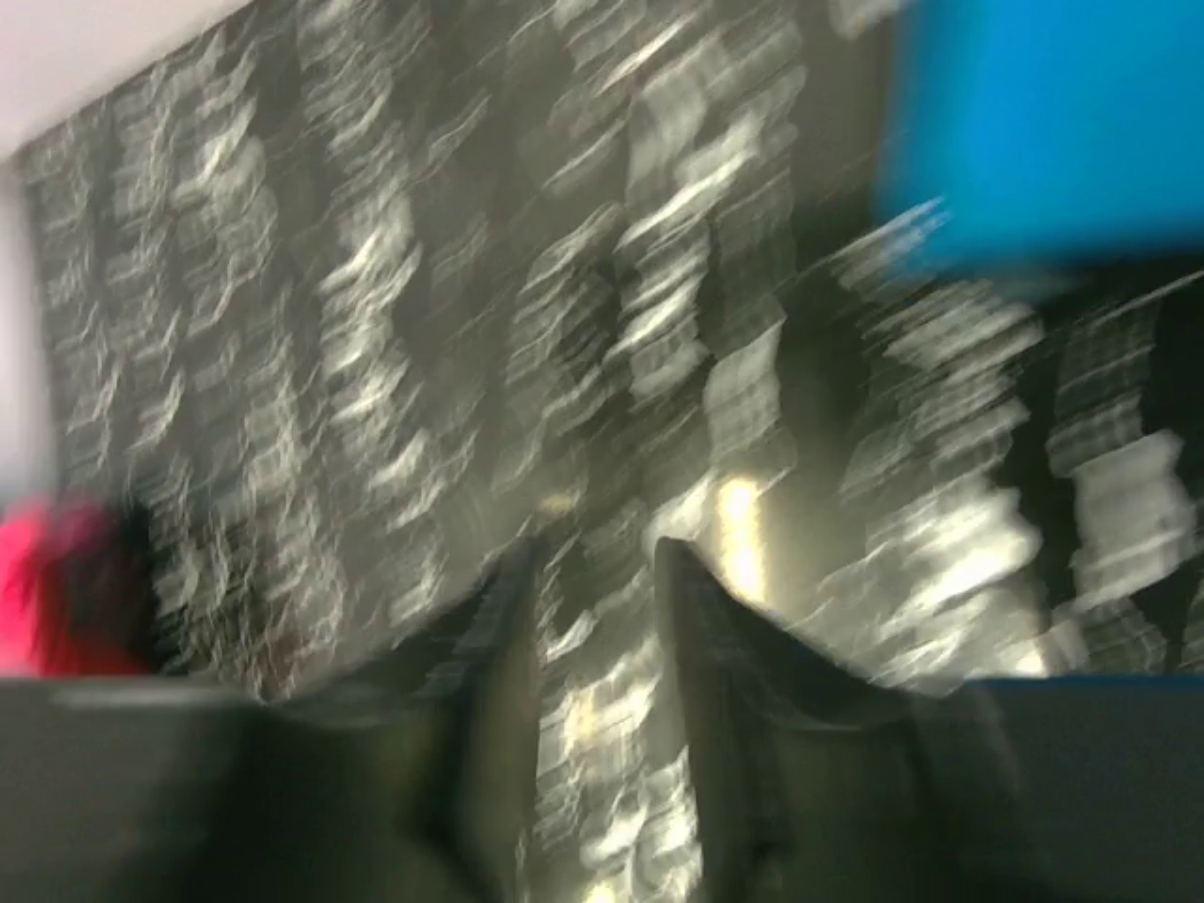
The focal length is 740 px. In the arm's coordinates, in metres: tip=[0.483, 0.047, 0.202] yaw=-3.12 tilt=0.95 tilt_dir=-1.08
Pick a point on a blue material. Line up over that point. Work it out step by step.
Blue material: pixel (1046, 117)
Spot straight below the gripper: (847, 483)
Offset right in the picture ≈ 0.073 m
Offset up in the picture ≈ 0.119 m
Picture right, in the arm's axes = (cos(yaw), sin(yaw)) = (cos(-3.12), sin(-3.12)) = (-1.000, -0.022)
Picture up, in the arm's axes = (-sin(yaw), cos(yaw)) = (0.022, -1.000)
Move = offset right × picture right + offset up × picture up = 0.073 × (-1.000, -0.022) + 0.119 × (0.022, -1.000) = (-0.070, -0.121) m
Goal = tip + move = (0.483, 0.047) + (-0.070, -0.121) = (0.413, -0.074) m
Distance to move = √((-0.070)² + (-0.121)²) = 0.140 m
Already lined up (within 0.02 m)? 0.140 ≥ 0.02, so no
